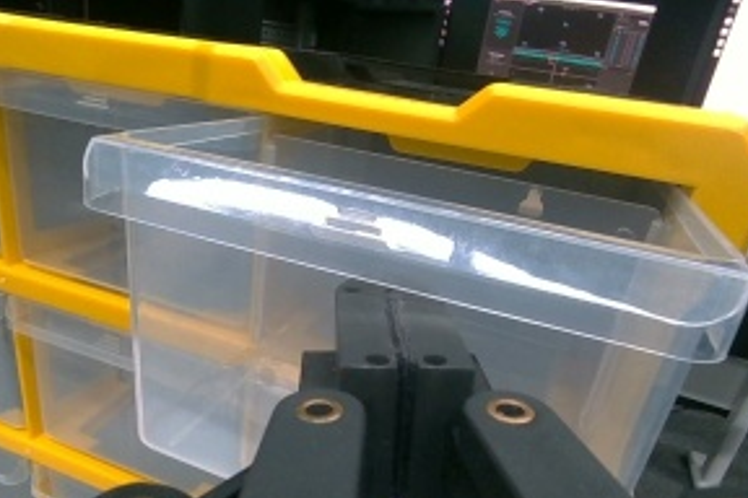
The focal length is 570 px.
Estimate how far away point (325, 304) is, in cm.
12.6
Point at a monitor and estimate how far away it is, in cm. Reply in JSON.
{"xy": [567, 37], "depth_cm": 122.5}
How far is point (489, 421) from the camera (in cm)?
7.3
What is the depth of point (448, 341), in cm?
9.1
